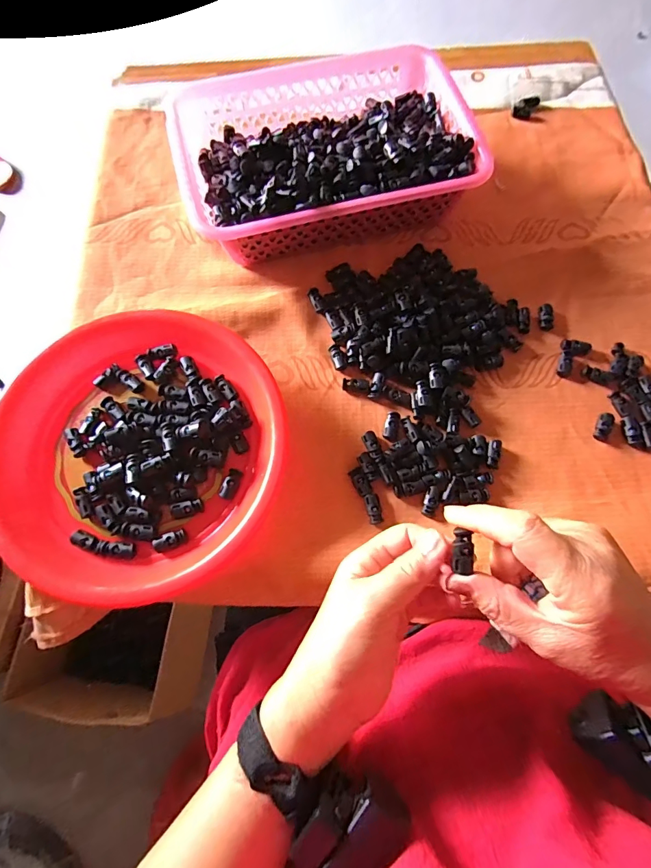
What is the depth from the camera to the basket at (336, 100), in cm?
45.2
